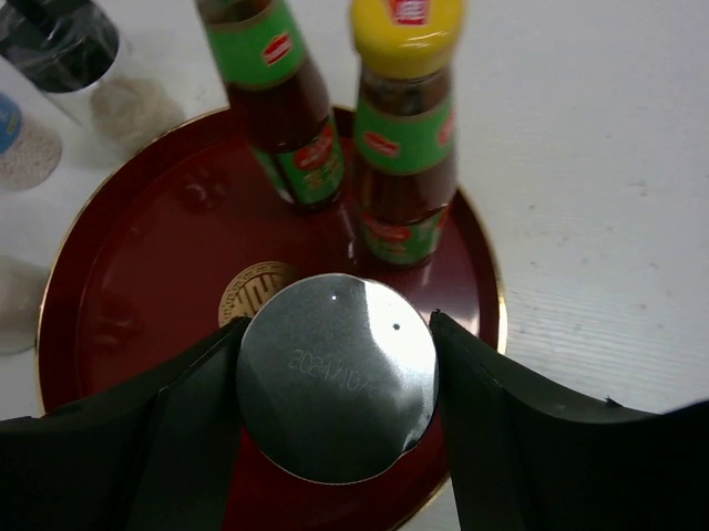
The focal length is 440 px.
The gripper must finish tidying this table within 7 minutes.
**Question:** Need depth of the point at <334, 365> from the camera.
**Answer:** 0.112 m

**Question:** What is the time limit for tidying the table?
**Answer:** 7 minutes

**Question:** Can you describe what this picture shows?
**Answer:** A black gripper holds an object with a shiny silver end over a dark red tray, with sauce bottles and other containers nearby on a white surface.

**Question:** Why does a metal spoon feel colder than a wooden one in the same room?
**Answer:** Metal conducts heat away from your hand faster than wood does.

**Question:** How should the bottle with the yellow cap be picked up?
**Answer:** Grip it firmly around the body and keep it upright so it doesn't tip over.

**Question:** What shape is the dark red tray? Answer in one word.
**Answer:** Round

